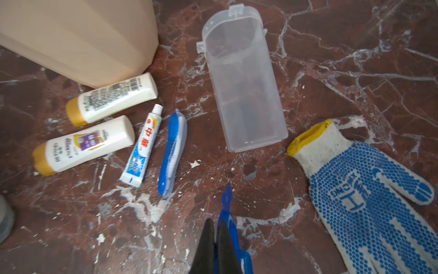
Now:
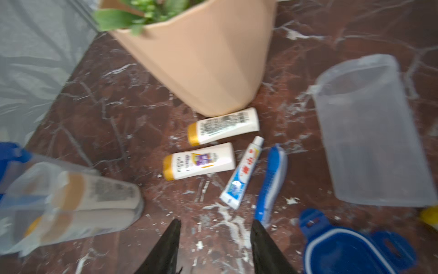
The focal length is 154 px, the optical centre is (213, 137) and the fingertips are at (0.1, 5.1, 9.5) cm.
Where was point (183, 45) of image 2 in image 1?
out of view
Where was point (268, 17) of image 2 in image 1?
out of view
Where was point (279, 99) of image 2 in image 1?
[179, 63]
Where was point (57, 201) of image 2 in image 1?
out of view
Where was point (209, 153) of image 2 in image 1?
[96, 131]
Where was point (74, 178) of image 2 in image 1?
out of view
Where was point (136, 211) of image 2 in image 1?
[3, 228]
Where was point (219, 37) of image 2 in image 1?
out of view
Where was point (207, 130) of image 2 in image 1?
[92, 103]
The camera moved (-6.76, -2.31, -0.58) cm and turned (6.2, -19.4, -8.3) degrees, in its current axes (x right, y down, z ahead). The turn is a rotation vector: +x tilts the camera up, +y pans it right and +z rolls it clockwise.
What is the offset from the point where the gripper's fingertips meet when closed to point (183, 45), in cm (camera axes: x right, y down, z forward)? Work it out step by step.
Match in image 1: out of view, so can't triangulate
Depth ≈ 13.5 cm
Right of the camera ≈ -2.7 cm
Down from the camera ≈ -7.5 cm
From the fingertips = (right, down, depth) - fingertips = (-2.7, -7.5, 13.5) - (0.1, 5.1, 9.5) = (-2.8, -12.6, 4.0) cm
Between the fingers? no
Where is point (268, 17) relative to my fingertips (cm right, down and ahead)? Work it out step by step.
Match in image 1: out of view, so can't triangulate
Depth ≈ 15.8 cm
Right of the camera ≈ 5.6 cm
Down from the camera ≈ -11.6 cm
From the fingertips = (right, down, depth) - fingertips = (5.6, -11.6, 15.8) - (0.1, 5.1, 9.5) = (5.5, -16.7, 6.3) cm
Between the fingers? no
